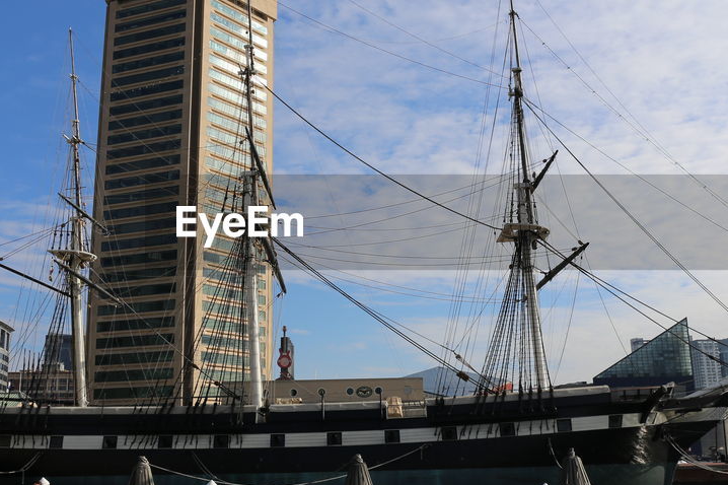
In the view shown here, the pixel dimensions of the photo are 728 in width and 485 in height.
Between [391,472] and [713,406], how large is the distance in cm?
1672

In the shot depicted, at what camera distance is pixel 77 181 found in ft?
188

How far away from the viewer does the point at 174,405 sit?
44566 mm

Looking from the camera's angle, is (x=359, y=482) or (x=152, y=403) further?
(x=152, y=403)

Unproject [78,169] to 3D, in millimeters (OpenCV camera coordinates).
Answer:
(-20732, -5226, 57838)

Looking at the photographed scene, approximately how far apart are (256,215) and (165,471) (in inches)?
617

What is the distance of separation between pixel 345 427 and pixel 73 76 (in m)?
34.0

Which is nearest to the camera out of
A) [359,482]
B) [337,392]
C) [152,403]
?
[359,482]

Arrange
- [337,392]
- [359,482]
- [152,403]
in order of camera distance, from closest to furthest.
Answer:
1. [359,482]
2. [152,403]
3. [337,392]

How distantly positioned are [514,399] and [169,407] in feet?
59.6

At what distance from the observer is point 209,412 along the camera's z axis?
142 ft

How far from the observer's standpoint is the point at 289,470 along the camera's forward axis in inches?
1622

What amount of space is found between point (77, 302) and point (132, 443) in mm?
14863

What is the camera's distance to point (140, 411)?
43.0m

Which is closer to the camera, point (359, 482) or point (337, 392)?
point (359, 482)

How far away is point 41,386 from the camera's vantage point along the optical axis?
54334 mm

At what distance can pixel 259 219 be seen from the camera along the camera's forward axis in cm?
4884

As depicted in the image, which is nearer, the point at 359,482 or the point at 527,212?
the point at 359,482

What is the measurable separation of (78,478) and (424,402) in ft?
62.3

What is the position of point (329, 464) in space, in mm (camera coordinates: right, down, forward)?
(-1800, 11222, 41105)

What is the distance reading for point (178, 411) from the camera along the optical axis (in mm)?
43395

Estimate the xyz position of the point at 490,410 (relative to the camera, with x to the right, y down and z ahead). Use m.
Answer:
(6.31, 8.44, 41.00)

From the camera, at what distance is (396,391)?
67.9 metres
